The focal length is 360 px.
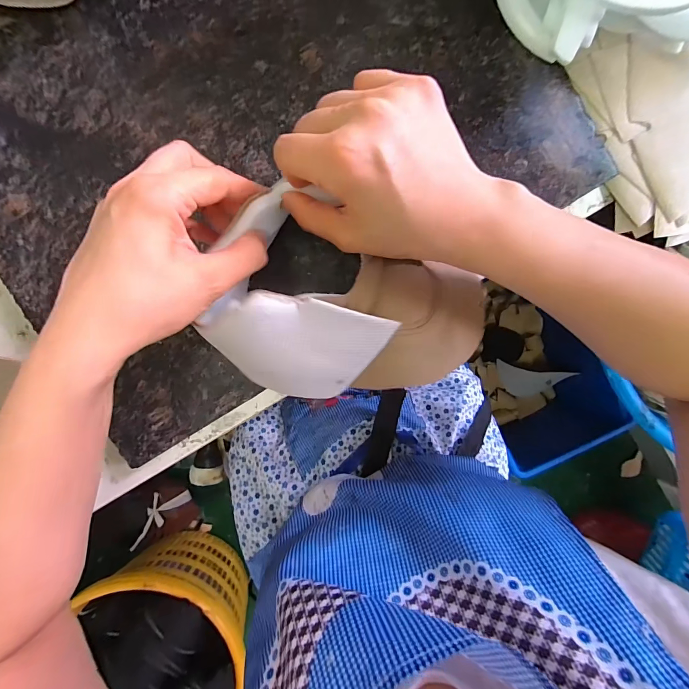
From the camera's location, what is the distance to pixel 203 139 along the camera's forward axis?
11.62 inches

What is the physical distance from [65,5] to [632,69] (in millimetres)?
475

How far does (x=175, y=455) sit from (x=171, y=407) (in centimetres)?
5.7

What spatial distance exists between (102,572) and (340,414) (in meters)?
1.242

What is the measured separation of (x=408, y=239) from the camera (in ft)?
0.661

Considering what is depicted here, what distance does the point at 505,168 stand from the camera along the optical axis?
30.7cm

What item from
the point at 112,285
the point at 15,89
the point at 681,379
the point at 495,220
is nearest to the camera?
the point at 112,285

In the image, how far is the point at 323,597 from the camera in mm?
199

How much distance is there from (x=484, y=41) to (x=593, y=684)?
42.6cm

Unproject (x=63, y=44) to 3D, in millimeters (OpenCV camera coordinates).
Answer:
(-226, -241, 287)

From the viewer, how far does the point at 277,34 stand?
29.1 cm

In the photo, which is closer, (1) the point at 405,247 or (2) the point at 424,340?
(1) the point at 405,247

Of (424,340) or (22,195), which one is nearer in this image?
(424,340)

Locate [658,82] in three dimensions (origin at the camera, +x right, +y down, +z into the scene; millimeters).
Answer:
(272, -227, 310)

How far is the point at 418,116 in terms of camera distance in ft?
0.589

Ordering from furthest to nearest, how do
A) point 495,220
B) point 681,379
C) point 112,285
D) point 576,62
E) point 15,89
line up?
point 576,62 → point 15,89 → point 681,379 → point 495,220 → point 112,285

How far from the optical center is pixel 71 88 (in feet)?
0.949

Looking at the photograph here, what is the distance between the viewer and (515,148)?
306 millimetres

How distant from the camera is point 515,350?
84.7cm

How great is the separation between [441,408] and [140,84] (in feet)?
1.362

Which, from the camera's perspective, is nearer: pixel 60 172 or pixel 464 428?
pixel 60 172

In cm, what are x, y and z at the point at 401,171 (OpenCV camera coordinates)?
(2.8, -8.4, 17.4)

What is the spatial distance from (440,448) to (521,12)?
0.362m
